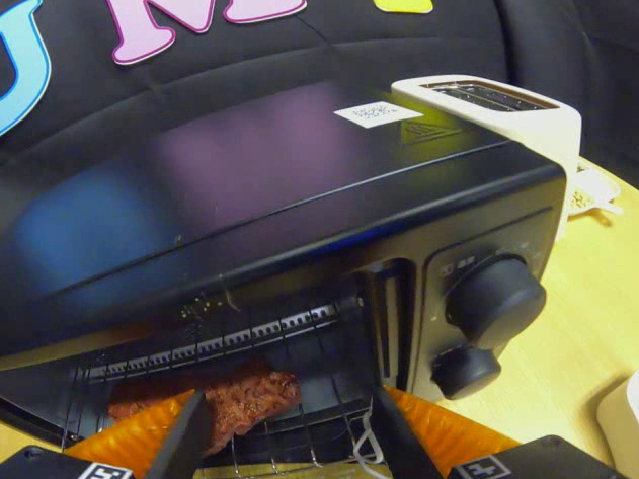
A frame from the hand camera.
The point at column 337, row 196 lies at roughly 10 cm from the camera.
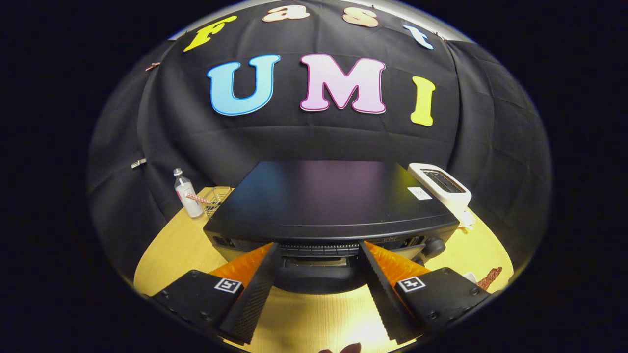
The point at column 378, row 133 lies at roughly 63 cm from the camera.
